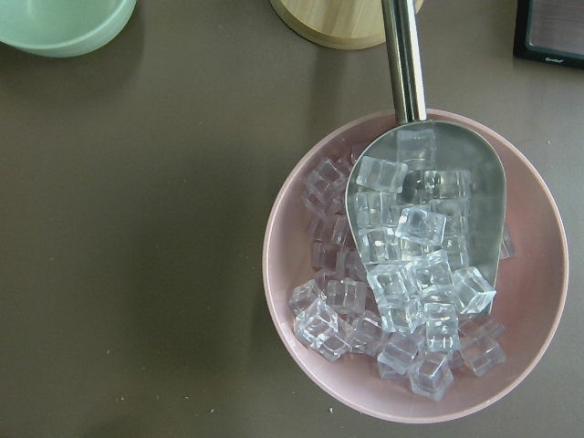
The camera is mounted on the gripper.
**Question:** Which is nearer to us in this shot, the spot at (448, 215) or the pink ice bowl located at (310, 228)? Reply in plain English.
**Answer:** The spot at (448, 215), I think.

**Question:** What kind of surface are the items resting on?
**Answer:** They are on a plain, brownish-grey tabletop.

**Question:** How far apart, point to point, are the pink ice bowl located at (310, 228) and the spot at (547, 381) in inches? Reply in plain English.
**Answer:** Around 9.9 inches.

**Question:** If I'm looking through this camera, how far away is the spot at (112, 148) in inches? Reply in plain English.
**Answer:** I'd say 14.0 inches.

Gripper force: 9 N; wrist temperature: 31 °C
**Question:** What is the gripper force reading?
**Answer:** 9 N

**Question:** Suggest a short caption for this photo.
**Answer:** A metal scoop rests among clear cubes in a pink bowl.

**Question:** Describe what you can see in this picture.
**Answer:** A pink bowl holds a pile of clear cubes that look like ice, with a metal scoop resting in it and carrying some of the cubes. Part of a pale green bowl shows at the top left, and a round wooden item is partly visible at the top. A dark-edged object sits in the top right corner.

